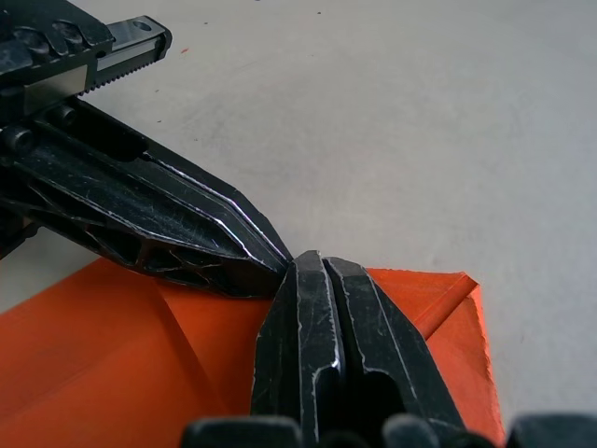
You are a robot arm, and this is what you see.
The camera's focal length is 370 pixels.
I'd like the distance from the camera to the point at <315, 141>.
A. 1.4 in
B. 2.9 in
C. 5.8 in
C

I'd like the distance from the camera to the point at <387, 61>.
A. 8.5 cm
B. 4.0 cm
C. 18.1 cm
C

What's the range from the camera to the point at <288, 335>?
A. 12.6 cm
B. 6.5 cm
B

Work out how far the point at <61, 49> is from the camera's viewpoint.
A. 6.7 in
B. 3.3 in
B

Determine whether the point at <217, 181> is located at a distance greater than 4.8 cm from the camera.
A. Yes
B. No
A

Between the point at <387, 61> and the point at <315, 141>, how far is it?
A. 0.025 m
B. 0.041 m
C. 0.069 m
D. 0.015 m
C

